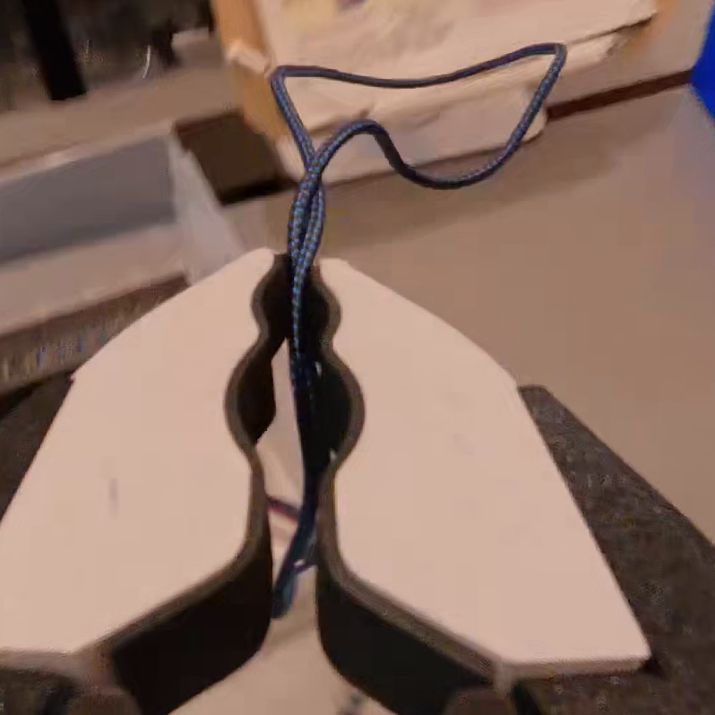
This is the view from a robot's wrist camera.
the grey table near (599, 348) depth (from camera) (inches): 19.9
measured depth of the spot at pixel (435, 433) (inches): 3.5
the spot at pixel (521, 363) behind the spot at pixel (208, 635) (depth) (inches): 16.8
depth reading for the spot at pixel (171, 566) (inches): 2.8
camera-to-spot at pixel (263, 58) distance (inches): 17.1
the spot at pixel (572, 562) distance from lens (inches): 2.9
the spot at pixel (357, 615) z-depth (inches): 2.8
